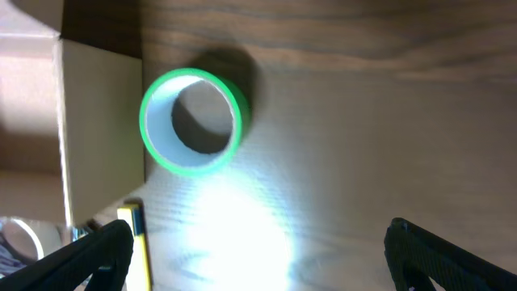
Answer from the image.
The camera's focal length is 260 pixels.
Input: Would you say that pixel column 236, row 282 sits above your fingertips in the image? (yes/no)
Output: no
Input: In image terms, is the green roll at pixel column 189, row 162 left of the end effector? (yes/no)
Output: yes
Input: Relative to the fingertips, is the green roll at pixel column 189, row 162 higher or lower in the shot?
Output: higher
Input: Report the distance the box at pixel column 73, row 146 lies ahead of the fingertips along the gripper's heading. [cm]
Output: 9.5 centimetres
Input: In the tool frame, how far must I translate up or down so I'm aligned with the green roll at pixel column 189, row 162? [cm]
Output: down 4.6 centimetres
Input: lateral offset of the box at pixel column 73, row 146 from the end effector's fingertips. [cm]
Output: left 13.1 centimetres
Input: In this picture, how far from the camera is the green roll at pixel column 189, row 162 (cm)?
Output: 24.4 centimetres
